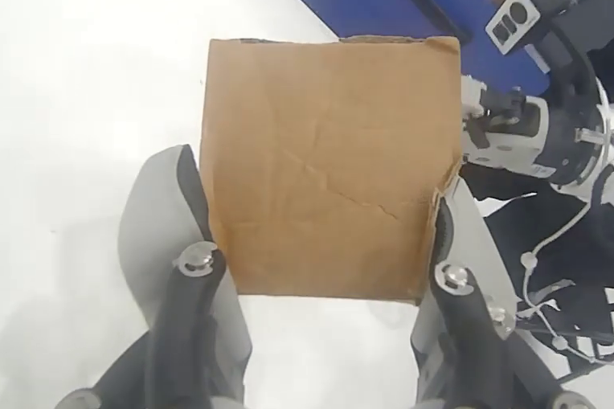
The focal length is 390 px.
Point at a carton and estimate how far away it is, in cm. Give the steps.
Position in the image: (330, 163)
Edge pixels: (199, 170), (456, 170)
Apparent size = 456 - 199 = 257 px
Actual size: about 7.8 cm
Depth = focal length * actual size / apparent size = 390 * 7.8 / 257 = 11.8 cm
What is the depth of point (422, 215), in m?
0.117
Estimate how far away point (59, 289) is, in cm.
21.3
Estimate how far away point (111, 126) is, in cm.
27.2
